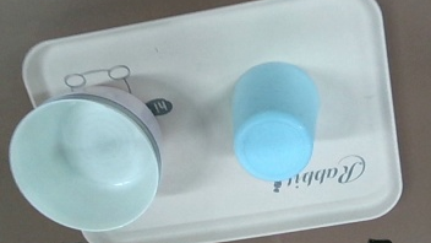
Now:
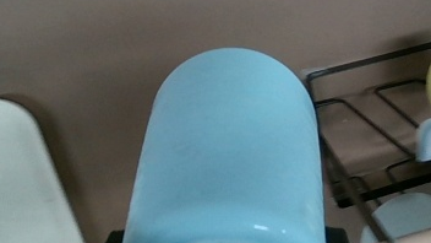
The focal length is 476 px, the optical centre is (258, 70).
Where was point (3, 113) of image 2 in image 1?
[344, 0]
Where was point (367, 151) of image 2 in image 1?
out of view
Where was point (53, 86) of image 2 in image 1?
out of view
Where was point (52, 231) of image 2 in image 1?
[363, 128]
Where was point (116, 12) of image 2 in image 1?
out of view
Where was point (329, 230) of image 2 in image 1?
on the gripper
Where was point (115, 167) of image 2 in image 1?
out of view
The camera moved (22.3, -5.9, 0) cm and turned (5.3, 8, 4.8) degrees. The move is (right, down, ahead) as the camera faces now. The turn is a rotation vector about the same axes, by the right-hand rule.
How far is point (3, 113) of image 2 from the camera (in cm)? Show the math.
In image 1: (344, 0)
Lens distortion: small
Corrected for the turn = (344, 0) rotated by (-5.3, -8, -4.8) degrees = (272, 41)
Shift in x = 272 - 3 = 269 px
Pixels from centre = 272 - 258 = 14 px
Depth = (focal length · move right - pixels from centre · move ahead) / shift = (476 · 22.3 - 14 · 0) / 269 = (10614.8 - 0) / 269 = 10614.8 / 269 = 39.5 cm
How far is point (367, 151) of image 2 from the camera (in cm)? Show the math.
In image 1: out of view, so can't triangulate
Estimated depth ≈ 43.7 cm
